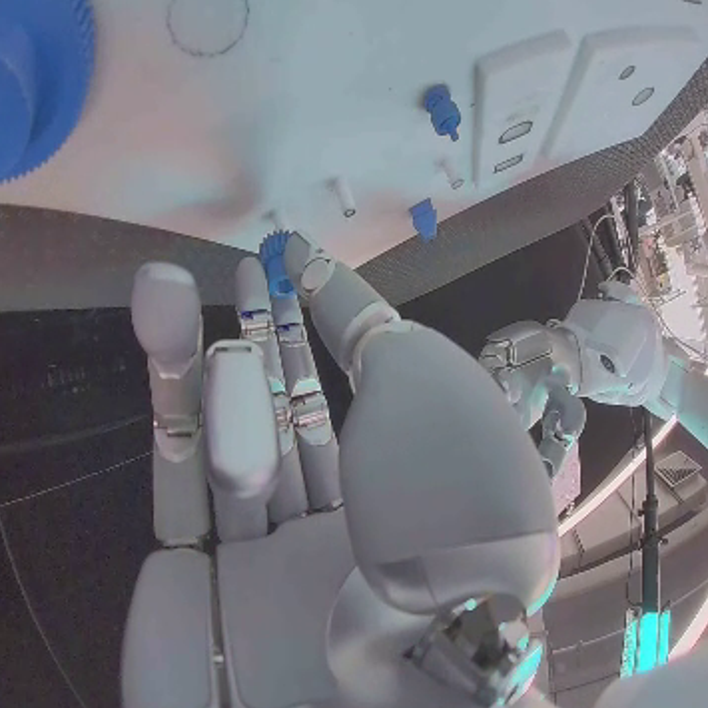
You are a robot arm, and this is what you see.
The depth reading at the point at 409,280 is 46.1 centimetres.
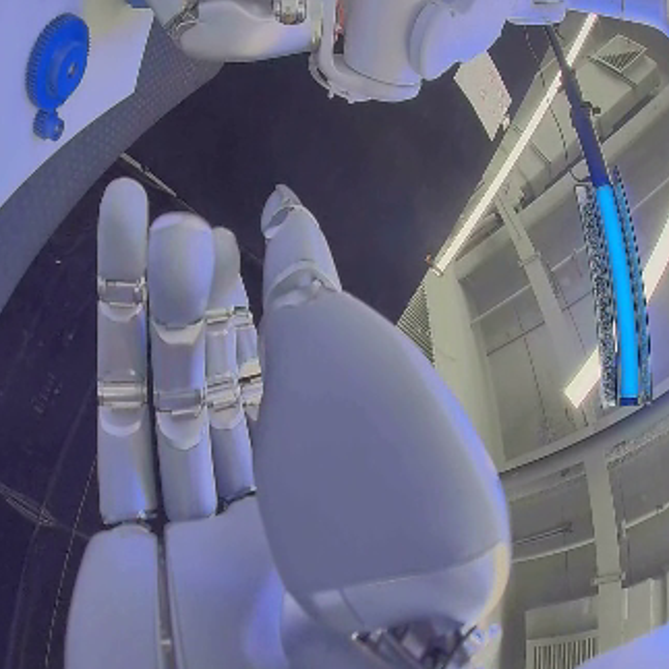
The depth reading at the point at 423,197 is 109.2 centimetres.
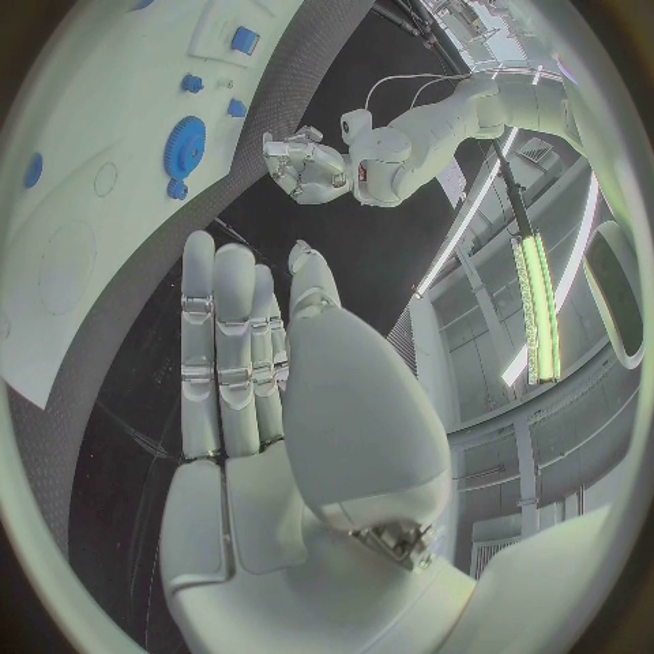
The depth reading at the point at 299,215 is 94.0 centimetres.
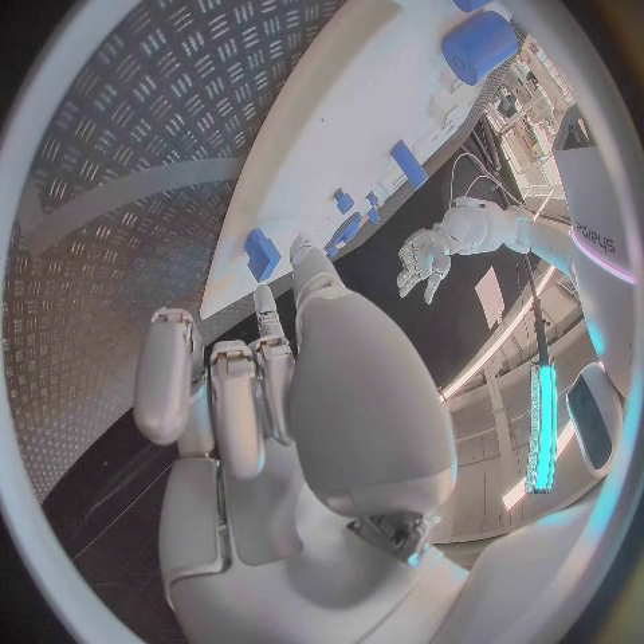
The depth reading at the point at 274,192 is 8.3 centimetres.
